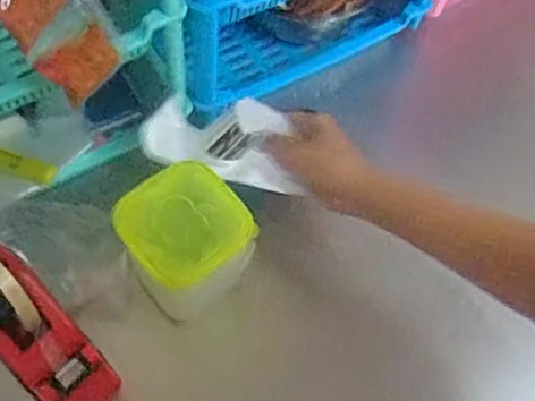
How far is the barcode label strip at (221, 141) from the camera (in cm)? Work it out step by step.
Opposite edges: (142, 151), (297, 185)
Actual size ≈ 14.0 cm
Size in pixels = sqrt((297 - 142)^2 + (185 - 151)^2) = 159 px
Focal length ≈ 660 px
Distance = focal length * actual size / size in pixels = 660 * 14.0 / 159 = 58.1 cm
